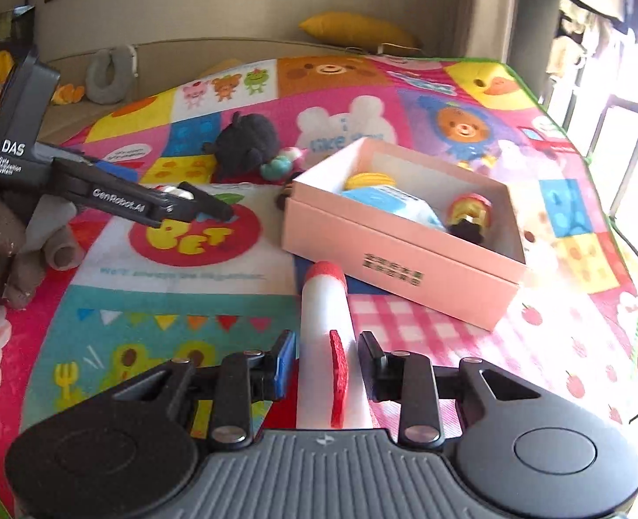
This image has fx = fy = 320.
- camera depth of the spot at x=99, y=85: 112 centimeters
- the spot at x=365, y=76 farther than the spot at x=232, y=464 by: 46 centimeters
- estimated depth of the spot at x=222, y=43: 105 centimeters
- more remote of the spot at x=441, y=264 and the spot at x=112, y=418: the spot at x=441, y=264
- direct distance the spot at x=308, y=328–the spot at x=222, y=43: 132 centimeters
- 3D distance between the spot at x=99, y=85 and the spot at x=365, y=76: 137 centimeters
